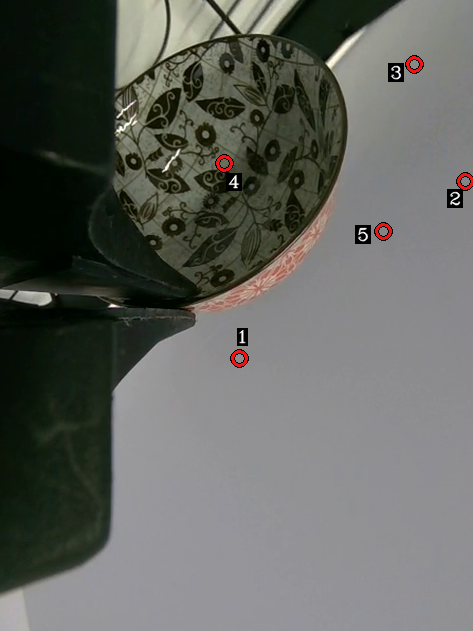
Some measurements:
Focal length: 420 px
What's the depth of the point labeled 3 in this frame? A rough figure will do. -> ~0.27 m
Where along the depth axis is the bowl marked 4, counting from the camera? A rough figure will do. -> ~0.18 m
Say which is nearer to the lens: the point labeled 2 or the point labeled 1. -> The point labeled 2
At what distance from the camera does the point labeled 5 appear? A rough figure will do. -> ~0.27 m
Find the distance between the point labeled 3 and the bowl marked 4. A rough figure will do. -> ~0.19 m
